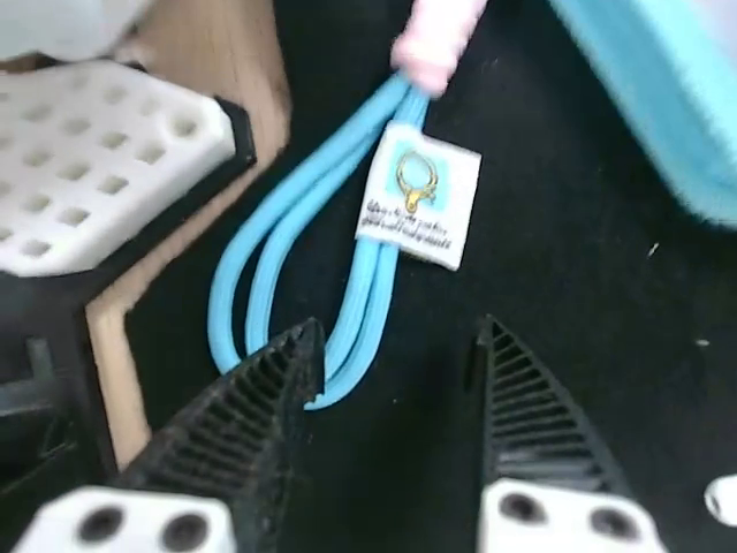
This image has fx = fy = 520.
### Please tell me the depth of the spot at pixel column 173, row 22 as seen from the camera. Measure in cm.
13.5 cm.

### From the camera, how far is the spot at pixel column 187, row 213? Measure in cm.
13.2 cm.

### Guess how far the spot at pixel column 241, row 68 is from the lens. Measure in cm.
13.5 cm.

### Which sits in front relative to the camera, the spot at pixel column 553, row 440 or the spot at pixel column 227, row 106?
The spot at pixel column 553, row 440.

